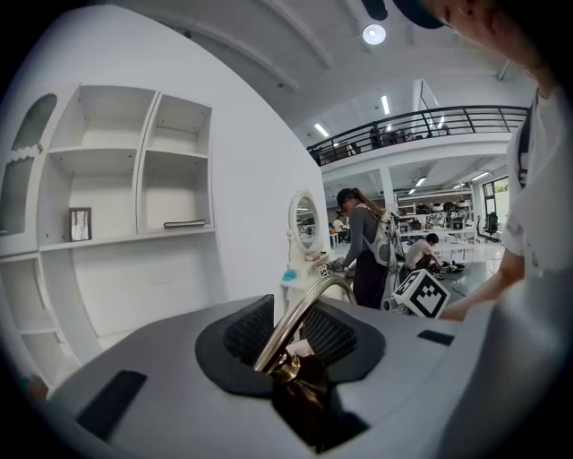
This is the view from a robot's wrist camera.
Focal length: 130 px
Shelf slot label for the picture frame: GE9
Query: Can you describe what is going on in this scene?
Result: A gripper-mounted camera looks out over a bright, white-walled room with empty-looking shelving on the left. A person with a long ponytail and a backpack stands at a white vanity with a mirror, and another person is crouched or seated farther back. Part of someone else is visible close to the camera on the right.
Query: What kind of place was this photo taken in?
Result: It is a large, bright indoor workspace with white walls and an upper level behind a railing.
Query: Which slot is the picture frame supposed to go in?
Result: Slot GE9
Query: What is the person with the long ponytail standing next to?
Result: A white vanity with a mirror
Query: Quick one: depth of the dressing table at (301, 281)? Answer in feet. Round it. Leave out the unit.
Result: 4
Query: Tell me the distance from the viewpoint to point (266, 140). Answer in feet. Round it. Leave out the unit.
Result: 4
